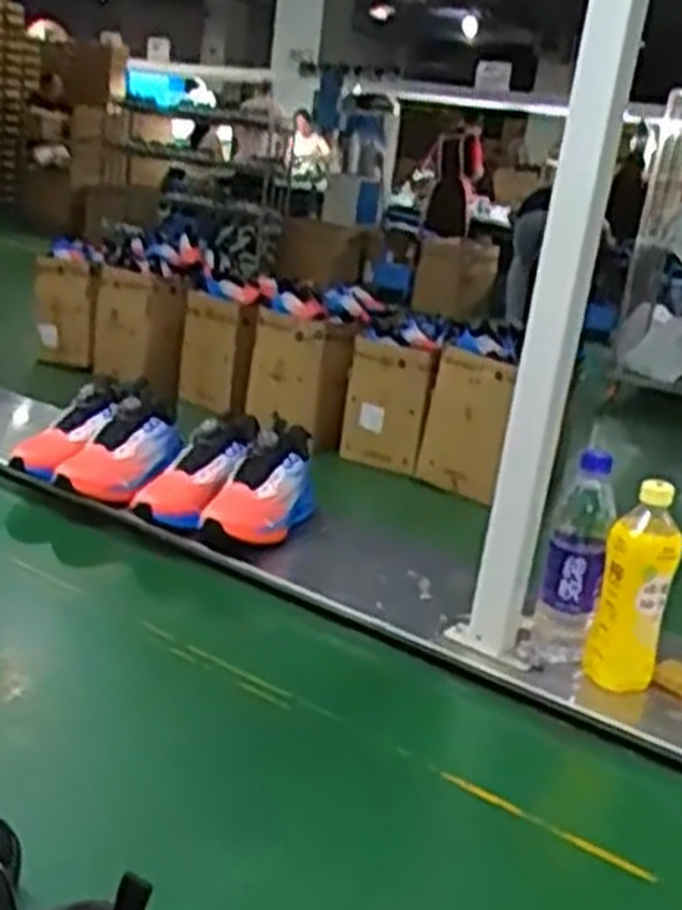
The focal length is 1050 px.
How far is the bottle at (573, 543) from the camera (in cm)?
111.1
